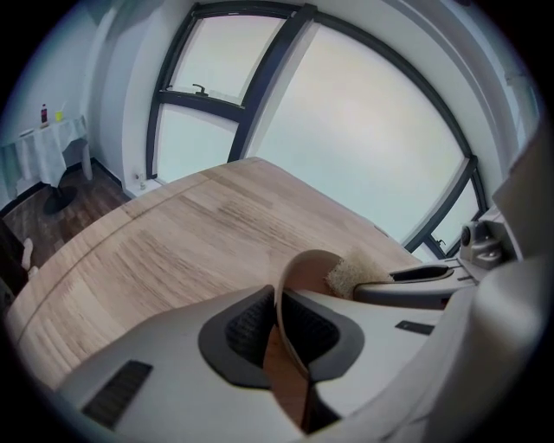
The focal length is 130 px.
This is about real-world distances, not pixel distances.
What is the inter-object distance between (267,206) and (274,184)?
0.126 metres

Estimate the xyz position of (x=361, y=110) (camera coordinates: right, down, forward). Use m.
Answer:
(0.505, -0.647, 0.555)

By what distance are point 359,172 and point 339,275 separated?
86.2cm

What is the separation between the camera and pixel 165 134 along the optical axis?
790mm

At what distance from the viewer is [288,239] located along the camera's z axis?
0.631 ft

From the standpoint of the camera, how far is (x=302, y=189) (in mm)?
420

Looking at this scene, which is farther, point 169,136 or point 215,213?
point 169,136

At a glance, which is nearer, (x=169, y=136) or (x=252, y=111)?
(x=252, y=111)

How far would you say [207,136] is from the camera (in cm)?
76.3

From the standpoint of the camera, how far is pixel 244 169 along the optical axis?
1.114 feet

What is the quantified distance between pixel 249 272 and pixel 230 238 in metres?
0.047

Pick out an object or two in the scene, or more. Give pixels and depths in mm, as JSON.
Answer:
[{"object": "loofah", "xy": [351, 274], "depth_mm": 108}]

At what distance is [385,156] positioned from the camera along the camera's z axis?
0.646 metres

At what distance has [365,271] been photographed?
0.332 feet

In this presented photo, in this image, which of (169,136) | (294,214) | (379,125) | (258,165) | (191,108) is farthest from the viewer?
(169,136)

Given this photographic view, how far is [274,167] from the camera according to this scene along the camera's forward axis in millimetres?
497

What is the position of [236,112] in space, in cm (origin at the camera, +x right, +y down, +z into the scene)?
(-23.7, -64.3, 64.2)

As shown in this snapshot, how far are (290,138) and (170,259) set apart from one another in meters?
0.858
